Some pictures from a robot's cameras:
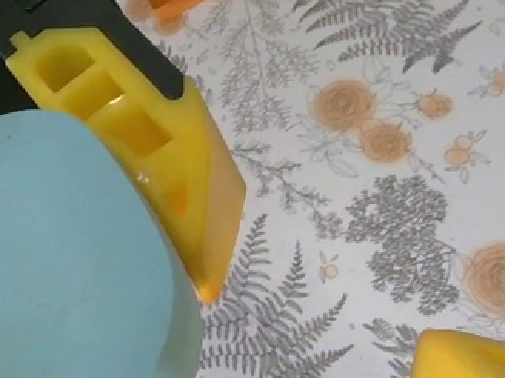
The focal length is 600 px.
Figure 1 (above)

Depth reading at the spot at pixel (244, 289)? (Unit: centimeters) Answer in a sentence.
The depth at the spot at pixel (244, 289) is 37.6 cm.
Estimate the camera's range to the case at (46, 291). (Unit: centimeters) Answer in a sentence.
Seen from the camera, the case at (46, 291) lies at a depth of 8.6 cm.
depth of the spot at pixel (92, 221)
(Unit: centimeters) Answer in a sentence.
The range from the camera to the spot at pixel (92, 221) is 8.9 cm.
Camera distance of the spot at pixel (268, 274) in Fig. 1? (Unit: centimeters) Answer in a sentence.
The z-distance from the camera to the spot at pixel (268, 274) in Fig. 1 is 37.7 cm.
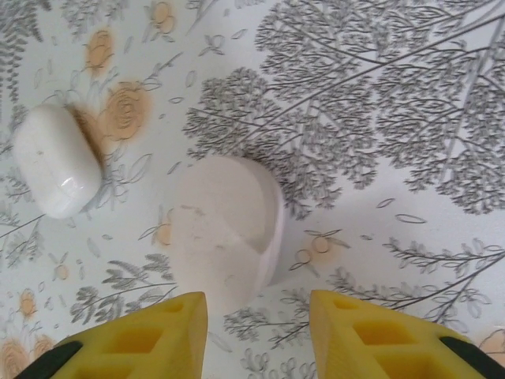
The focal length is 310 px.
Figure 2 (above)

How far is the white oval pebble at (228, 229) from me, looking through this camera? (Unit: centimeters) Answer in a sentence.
The range from the camera to the white oval pebble at (228, 229) is 10.7 cm.
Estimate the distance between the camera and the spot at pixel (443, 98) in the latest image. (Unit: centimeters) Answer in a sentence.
The depth of the spot at pixel (443, 98) in the latest image is 10.0 cm.
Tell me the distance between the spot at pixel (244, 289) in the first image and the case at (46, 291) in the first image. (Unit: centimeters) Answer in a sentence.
distance from the spot at pixel (244, 289) in the first image to the case at (46, 291) in the first image is roughly 29.4 cm
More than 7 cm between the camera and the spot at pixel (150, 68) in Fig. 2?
yes
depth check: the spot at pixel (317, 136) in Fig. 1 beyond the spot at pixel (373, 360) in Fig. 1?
yes
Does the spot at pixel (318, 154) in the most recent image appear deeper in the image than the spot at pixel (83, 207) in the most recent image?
no
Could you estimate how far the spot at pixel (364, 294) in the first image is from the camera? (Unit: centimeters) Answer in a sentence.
Along the camera's viewing axis, the spot at pixel (364, 294) in the first image is 35.6 cm out.
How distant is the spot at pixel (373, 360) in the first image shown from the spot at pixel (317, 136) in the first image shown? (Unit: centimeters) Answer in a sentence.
The 3D distance between the spot at pixel (317, 136) in the first image shown and the spot at pixel (373, 360) in the first image shown comes to 14.6 cm.
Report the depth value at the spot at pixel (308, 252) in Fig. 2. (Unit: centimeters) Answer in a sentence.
The camera's distance to the spot at pixel (308, 252) in Fig. 2 comes out to 12.3 cm.
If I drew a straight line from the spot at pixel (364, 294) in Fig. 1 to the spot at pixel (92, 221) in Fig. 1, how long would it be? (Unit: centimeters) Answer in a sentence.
The spot at pixel (92, 221) in Fig. 1 lies at a distance from the spot at pixel (364, 294) in Fig. 1 of about 28.5 cm.
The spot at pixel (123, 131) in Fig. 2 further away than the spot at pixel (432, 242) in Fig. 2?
yes
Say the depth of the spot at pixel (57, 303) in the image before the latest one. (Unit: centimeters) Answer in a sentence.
From where the picture was taken, the spot at pixel (57, 303) in the image before the latest one is about 8.6 cm away.
